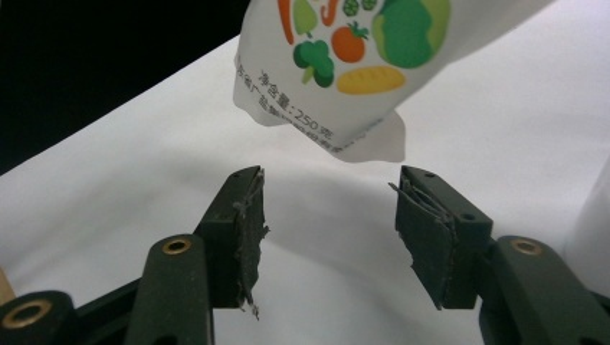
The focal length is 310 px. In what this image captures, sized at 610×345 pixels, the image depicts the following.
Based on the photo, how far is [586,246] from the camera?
11.0 cm

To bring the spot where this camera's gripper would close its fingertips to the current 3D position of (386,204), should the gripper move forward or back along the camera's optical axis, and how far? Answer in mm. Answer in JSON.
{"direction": "forward", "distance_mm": 50}

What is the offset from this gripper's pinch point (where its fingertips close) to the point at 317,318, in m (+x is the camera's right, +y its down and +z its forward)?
(-0.004, 0.053, 0.015)

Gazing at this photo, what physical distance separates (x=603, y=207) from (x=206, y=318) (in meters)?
0.121

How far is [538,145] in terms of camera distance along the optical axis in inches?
6.56

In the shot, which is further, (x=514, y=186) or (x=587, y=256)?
(x=514, y=186)

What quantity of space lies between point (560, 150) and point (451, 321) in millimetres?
113

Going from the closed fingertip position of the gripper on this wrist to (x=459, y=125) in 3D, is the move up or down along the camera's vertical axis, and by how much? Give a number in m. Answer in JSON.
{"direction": "up", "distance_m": 0.035}

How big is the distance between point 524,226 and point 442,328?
6.0 centimetres

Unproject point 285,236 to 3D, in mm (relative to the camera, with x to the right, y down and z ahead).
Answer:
(-10, 34, 163)

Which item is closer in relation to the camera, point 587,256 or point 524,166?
point 587,256

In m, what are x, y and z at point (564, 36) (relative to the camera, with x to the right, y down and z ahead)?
(0.201, -0.105, 0.240)

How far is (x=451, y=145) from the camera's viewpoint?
18.3 cm

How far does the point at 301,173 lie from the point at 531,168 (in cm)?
12.3

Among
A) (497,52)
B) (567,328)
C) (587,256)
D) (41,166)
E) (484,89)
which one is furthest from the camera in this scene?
(41,166)

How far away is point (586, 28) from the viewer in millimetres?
242

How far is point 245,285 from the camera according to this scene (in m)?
0.075

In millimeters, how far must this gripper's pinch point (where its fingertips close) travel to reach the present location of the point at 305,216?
60

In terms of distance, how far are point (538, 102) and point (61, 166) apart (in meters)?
0.379

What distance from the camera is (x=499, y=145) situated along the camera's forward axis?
173mm

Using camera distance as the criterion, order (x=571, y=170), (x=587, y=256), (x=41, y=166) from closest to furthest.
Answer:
1. (x=587, y=256)
2. (x=571, y=170)
3. (x=41, y=166)

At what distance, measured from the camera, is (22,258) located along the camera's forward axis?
0.199 m

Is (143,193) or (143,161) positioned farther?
(143,161)

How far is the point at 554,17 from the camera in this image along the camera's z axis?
0.871 feet

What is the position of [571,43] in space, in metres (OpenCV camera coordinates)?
(0.199, -0.095, 0.231)

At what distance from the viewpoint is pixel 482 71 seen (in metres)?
0.232

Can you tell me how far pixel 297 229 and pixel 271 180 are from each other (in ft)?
0.149
